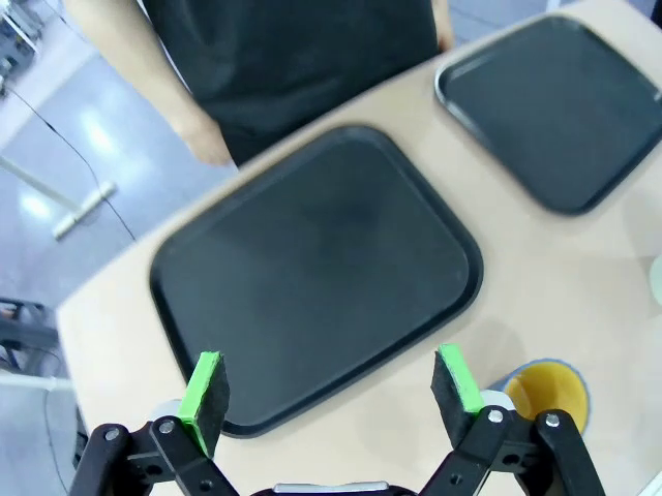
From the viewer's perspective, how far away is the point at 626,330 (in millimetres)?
314

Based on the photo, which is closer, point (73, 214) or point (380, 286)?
point (380, 286)

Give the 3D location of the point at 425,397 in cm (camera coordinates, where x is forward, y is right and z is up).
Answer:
(34.3, 9.4, -14.0)

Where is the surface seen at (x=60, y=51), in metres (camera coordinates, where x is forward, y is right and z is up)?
(2.186, -2.251, 1.705)

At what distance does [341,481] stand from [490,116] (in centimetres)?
45.5

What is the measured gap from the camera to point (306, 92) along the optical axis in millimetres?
463

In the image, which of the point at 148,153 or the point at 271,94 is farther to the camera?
the point at 148,153

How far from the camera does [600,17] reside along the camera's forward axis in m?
0.450

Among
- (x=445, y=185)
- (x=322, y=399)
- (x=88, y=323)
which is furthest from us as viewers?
(x=88, y=323)

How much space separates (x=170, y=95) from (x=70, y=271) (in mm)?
1602

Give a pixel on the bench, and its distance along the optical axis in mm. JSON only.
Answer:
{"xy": [538, 280], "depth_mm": 354}

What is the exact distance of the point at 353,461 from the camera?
13.25 inches

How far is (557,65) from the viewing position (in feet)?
1.394

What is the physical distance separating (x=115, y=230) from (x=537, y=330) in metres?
1.769

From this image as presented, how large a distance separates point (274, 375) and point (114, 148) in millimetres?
1932

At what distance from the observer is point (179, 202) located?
1.546 metres

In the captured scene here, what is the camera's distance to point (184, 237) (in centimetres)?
44.7

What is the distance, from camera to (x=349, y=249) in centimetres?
40.2
